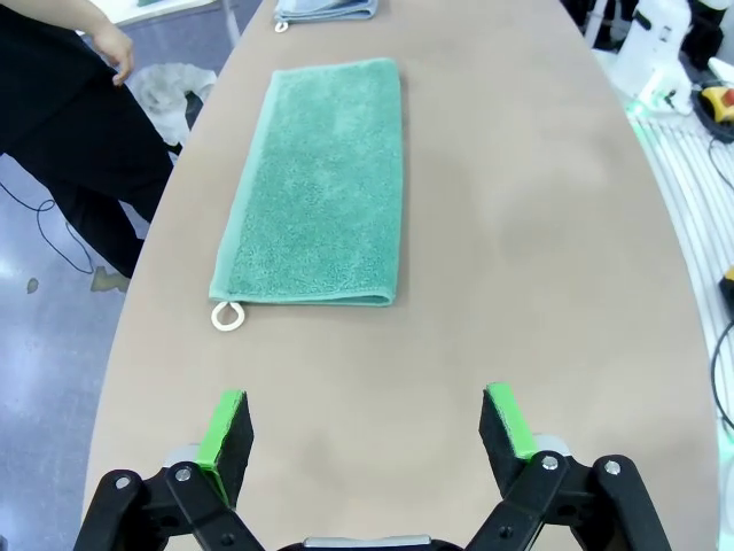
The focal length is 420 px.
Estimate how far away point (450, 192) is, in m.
0.419
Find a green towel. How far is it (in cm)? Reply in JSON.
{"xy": [312, 238], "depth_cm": 39.8}
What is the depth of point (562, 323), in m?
0.349
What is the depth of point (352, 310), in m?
0.365
